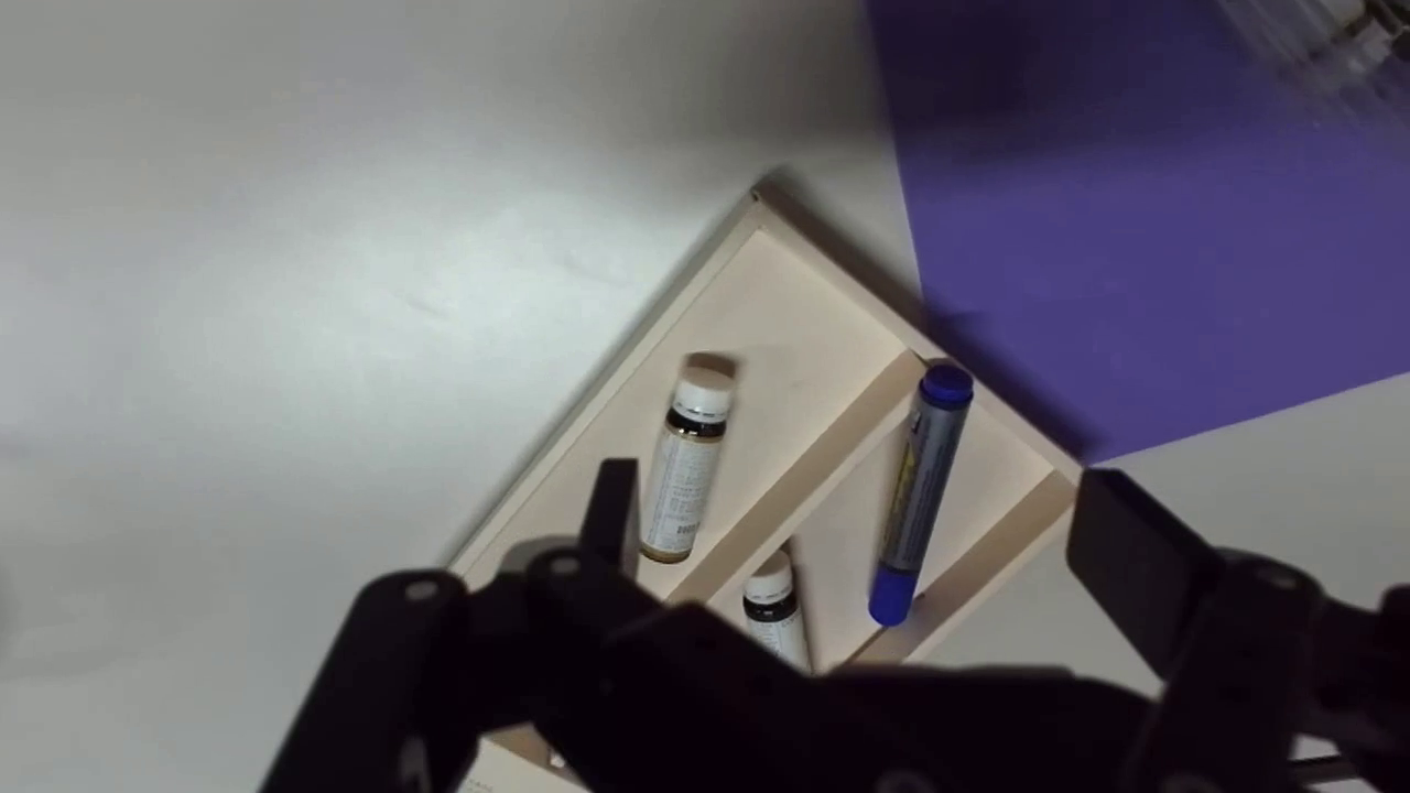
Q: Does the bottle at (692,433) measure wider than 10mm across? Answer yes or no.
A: Yes.
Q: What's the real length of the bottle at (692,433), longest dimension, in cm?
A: Around 8.1cm long.
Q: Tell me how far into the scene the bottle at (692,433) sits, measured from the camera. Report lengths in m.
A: I'd say 0.303m.
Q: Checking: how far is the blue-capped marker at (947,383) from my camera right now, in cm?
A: The camera is 29.9cm from the blue-capped marker at (947,383).
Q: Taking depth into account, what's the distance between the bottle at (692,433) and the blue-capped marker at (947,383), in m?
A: My estimate is 0.096m.
